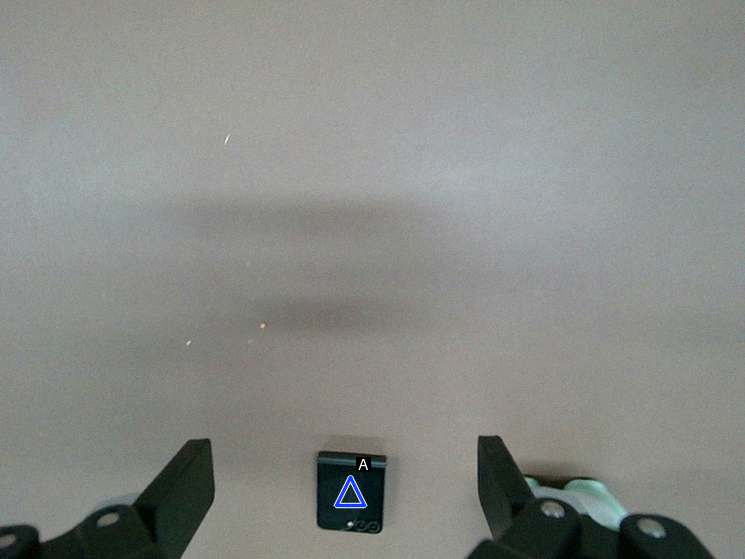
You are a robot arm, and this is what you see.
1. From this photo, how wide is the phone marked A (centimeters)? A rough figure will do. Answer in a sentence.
A gripper closing on the phone marked A needs an opening of about 7 centimeters.
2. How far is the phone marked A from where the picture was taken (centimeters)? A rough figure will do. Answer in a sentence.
The photo places the phone marked A at a depth of 46 centimeters.
